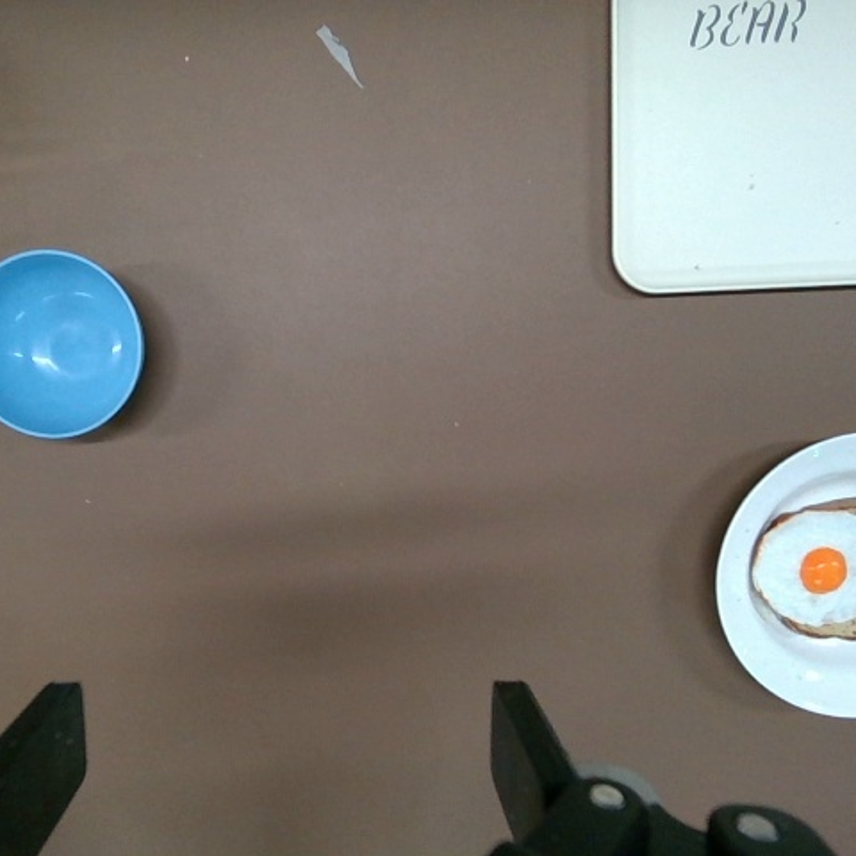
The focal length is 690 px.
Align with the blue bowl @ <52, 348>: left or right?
left
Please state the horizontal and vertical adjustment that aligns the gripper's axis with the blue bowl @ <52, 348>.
left by 209 millimeters, then up by 97 millimeters
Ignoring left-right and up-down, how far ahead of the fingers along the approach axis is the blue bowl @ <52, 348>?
around 382 millimeters
